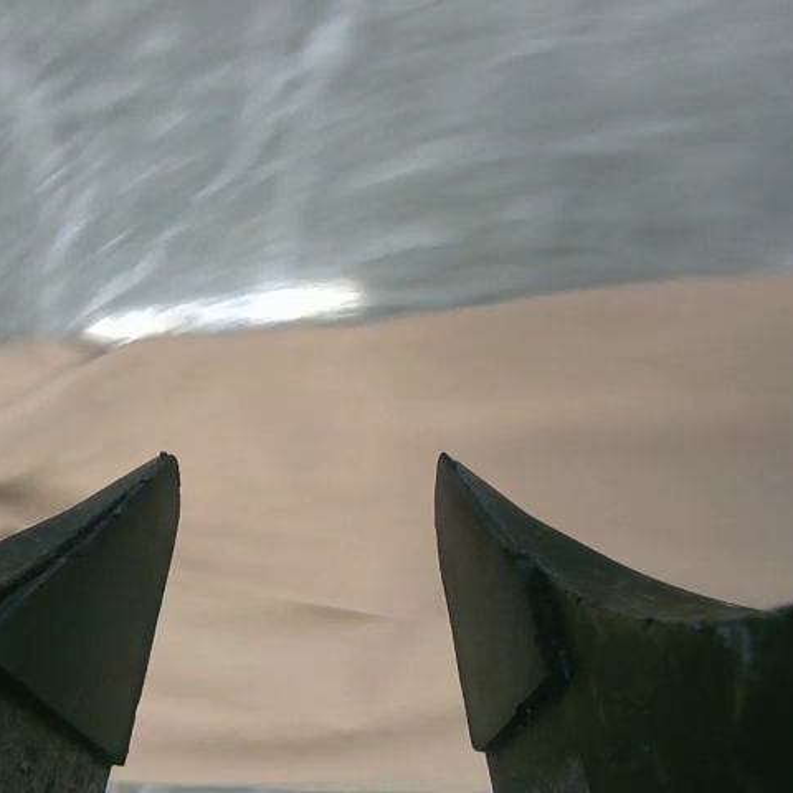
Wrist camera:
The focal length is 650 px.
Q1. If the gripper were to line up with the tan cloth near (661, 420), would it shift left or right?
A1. Right

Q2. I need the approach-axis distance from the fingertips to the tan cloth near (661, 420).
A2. 64 millimeters

